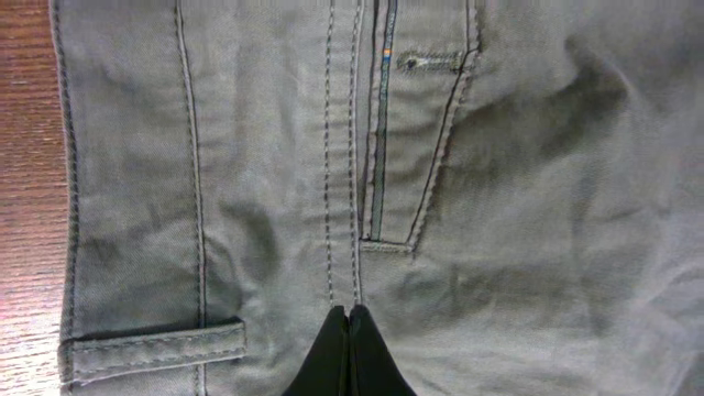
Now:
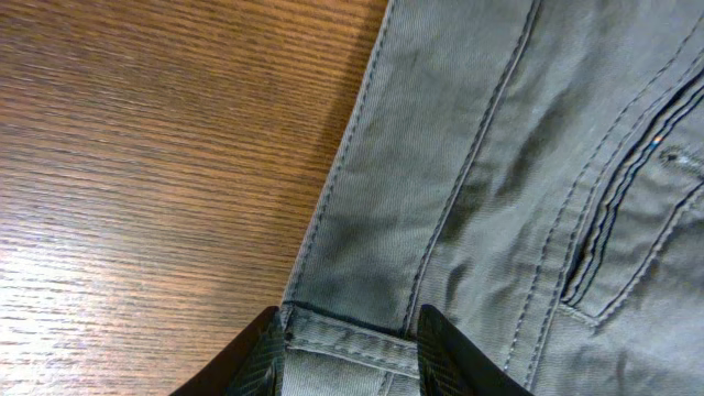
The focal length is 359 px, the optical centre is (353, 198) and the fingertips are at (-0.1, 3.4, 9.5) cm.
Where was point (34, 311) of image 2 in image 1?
out of view
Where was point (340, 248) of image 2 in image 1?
[105, 269]
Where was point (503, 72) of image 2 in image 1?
[178, 55]
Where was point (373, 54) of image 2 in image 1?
[60, 85]
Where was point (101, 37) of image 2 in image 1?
out of view
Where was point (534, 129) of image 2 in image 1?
[234, 94]
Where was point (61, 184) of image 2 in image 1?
out of view
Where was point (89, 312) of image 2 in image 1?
out of view
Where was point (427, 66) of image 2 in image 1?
[110, 77]
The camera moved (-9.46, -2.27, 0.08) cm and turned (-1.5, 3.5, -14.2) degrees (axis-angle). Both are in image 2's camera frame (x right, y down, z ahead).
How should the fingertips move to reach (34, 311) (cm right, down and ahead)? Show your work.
Match in image 1: out of view, so can't triangulate
Estimated depth ≈ 11.0 cm
Right of the camera = (x − centre x) × depth / focal length = (34 − 353) × 11.0 / 359 = -9.8 cm
Down from the camera = (y − centre y) × depth / focal length = (311 − 198) × 11.0 / 359 = 3.5 cm
Offset = (right, down, depth) − fingertips = (-9.8, 3.5, 11.0) − (-0.1, 3.4, 9.5) = (-9.7, 0.1, 1.5) cm
Between the fingers? no
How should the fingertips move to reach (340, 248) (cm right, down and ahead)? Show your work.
Match in image 1: (105, 269)
Lens distortion: small
Without the rotation = (105, 269) rotated by (1.5, -3.5, 14.2) degrees = (63, 194)
Shift in x = 63 − 340 = -277 px
Pixels from centre = 63 − 353 = -290 px
Depth = (focal length × move right − pixels from centre × move ahead) / shift = (359 × (-9.46) − (-290) × 0.08) / (-277) = (-3396.14 − (-23.2)) / (-277) = -3372.94 / (-277) = 12.2 cm
Right of the camera = (x − centre x) × depth / focal length = (340 − 353) × 12.2 / 359 = -0.4 cm
Down from the camera = (y − centre y) × depth / focal length = (248 − 198) × 12.2 / 359 = 1.7 cm
Offset = (right, down, depth) − fingertips = (-0.4, 1.7, 12.2) − (-0.1, 3.4, 9.5) = (-0.3, -1.7, 2.7) cm
Between the fingers? no
